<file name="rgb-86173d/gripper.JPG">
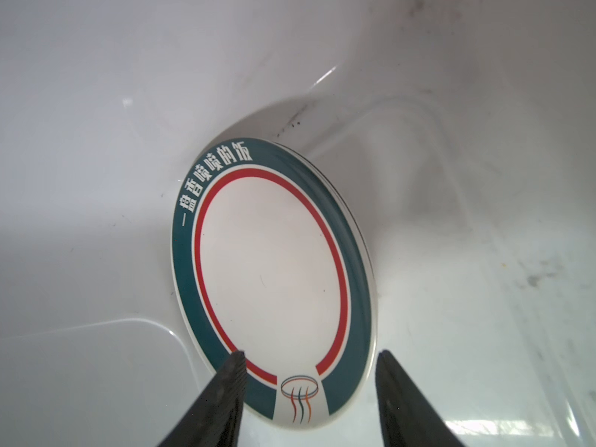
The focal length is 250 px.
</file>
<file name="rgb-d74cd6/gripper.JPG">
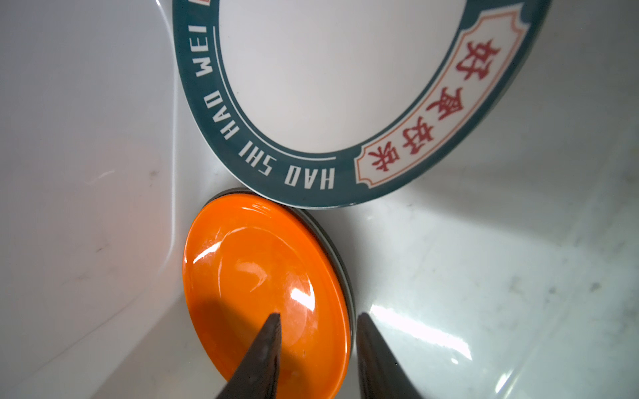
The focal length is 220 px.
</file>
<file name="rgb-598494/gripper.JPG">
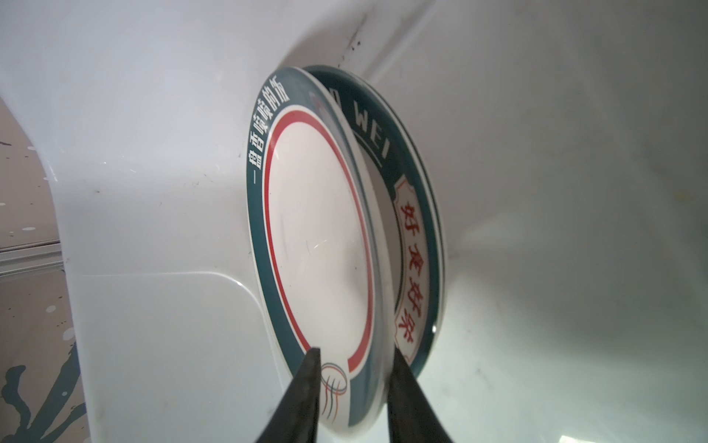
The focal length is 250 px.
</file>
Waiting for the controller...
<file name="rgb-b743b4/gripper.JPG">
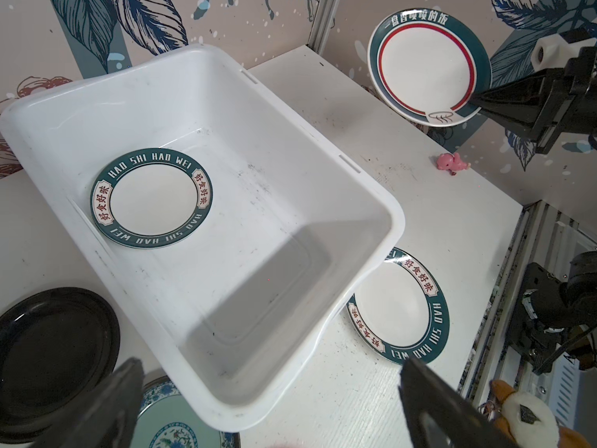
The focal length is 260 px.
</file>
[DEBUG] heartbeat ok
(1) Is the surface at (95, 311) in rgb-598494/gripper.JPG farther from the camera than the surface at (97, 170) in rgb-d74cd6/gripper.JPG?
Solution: yes
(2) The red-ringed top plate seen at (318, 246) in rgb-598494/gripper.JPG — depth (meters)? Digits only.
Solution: 0.147
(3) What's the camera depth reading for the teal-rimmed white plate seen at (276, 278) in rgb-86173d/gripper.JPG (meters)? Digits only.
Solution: 0.168
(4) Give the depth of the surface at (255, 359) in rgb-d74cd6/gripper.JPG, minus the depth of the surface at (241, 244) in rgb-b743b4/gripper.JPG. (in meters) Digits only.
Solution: -0.361
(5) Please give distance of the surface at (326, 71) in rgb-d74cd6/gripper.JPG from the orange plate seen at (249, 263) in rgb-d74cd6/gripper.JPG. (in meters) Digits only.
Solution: 0.131
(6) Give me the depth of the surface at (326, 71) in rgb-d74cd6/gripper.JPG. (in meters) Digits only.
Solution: 0.115
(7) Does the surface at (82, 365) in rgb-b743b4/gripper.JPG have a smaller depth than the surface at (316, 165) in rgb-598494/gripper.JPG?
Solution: no
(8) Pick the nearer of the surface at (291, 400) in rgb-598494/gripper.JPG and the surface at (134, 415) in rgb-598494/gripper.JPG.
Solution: surface at (291, 400) in rgb-598494/gripper.JPG
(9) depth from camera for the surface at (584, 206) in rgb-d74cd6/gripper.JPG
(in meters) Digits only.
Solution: 0.096
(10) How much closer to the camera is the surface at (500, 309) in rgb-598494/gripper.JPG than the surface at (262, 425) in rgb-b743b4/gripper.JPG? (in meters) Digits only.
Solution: 0.239
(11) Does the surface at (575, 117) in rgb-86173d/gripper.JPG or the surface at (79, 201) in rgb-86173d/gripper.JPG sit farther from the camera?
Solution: surface at (79, 201) in rgb-86173d/gripper.JPG
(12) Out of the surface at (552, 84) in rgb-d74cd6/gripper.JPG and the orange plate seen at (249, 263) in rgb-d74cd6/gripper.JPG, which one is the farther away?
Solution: orange plate seen at (249, 263) in rgb-d74cd6/gripper.JPG
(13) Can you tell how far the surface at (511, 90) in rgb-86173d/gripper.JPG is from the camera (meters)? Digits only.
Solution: 0.095
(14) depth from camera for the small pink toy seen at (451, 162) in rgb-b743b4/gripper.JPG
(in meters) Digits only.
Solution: 0.651
